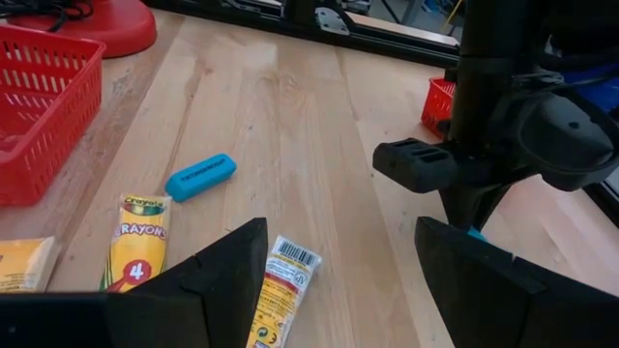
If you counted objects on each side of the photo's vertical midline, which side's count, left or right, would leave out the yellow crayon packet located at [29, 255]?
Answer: right
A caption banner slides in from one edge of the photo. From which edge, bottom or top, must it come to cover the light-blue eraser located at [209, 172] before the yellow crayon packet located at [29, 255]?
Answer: top
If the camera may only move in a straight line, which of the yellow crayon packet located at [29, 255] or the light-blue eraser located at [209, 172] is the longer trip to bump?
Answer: the light-blue eraser
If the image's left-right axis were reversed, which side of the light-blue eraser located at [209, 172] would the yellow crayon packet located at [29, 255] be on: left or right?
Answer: right
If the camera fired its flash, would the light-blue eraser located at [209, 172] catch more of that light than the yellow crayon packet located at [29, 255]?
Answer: no
